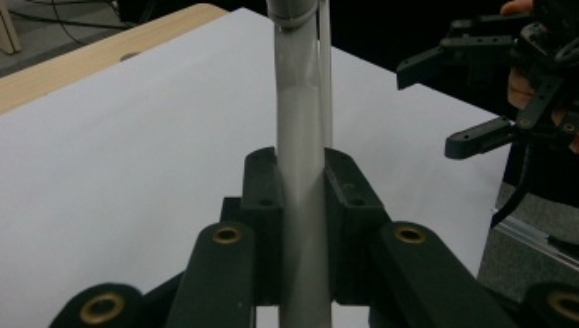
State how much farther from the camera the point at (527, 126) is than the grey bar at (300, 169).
0.146 m
